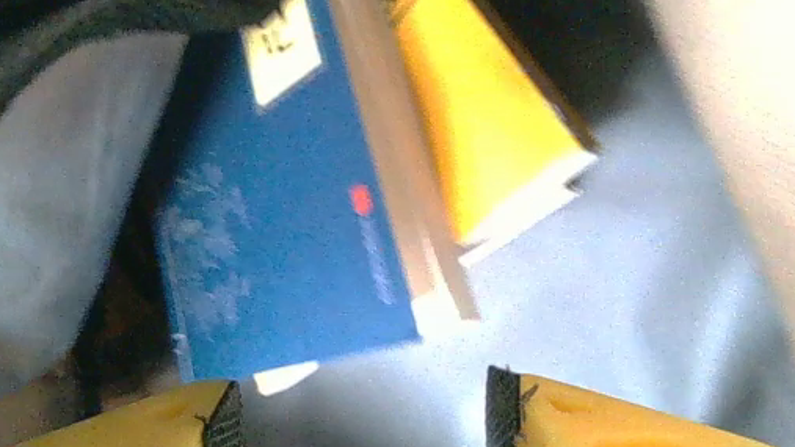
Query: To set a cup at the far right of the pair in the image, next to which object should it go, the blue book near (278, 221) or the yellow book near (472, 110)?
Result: The yellow book
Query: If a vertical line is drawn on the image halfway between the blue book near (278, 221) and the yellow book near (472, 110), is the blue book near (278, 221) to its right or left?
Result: Left
